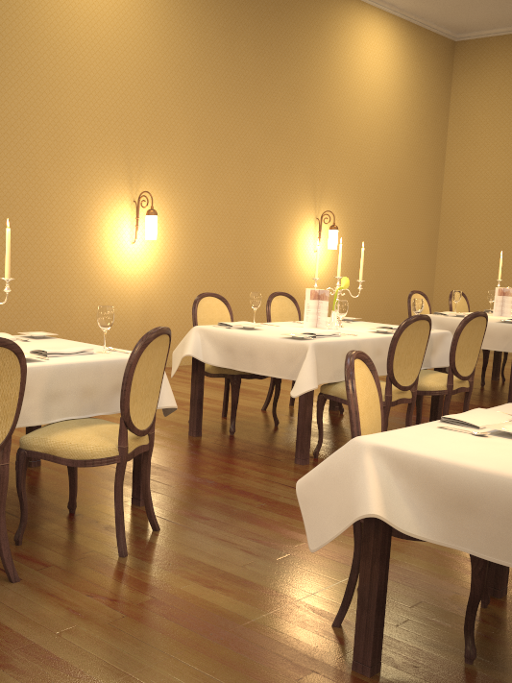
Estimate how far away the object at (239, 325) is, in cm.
593.6
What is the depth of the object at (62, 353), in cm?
404.4
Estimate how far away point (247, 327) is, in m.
5.72
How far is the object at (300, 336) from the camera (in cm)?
526.4
